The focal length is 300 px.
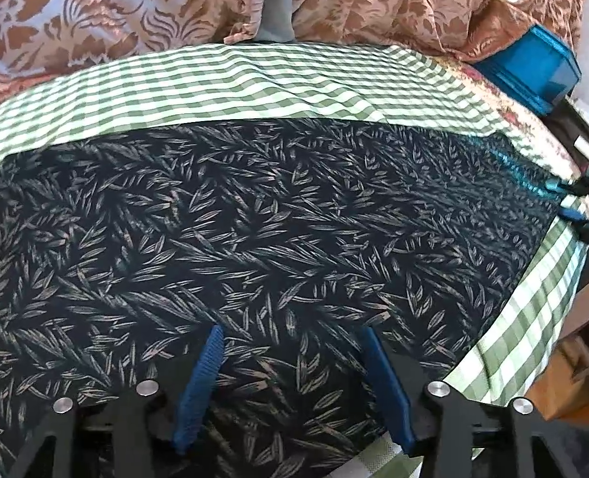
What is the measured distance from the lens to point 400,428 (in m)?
0.062

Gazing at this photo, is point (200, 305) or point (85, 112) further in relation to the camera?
point (85, 112)

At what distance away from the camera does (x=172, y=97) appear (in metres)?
0.265

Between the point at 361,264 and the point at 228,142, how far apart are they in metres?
0.116

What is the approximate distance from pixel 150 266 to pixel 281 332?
6.7 cm

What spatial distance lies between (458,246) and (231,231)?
0.137 m

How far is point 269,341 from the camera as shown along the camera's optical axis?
11.6cm

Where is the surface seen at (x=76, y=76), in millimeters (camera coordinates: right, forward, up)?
(-293, 286, 226)

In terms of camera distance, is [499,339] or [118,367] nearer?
[118,367]

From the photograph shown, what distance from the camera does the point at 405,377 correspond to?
0.078m

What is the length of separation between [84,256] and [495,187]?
1.091ft

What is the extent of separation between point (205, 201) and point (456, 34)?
2.668 feet

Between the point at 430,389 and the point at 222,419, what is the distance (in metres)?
0.070

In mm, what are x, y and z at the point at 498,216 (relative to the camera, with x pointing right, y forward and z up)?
(173, 215, 22)

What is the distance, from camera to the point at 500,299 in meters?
0.149

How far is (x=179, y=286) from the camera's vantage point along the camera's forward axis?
12.6cm

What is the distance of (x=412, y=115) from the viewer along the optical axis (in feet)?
1.161

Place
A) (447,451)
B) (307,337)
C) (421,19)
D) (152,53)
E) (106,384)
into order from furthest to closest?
(421,19) > (152,53) > (307,337) > (106,384) > (447,451)

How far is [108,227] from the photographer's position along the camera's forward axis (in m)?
0.139

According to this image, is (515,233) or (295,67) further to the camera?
(295,67)

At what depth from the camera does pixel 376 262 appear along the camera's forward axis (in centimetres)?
15.1

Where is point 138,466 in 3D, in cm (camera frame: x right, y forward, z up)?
(-3.3, 4.4, -4.8)

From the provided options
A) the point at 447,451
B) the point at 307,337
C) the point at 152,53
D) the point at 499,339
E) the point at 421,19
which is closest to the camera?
the point at 447,451
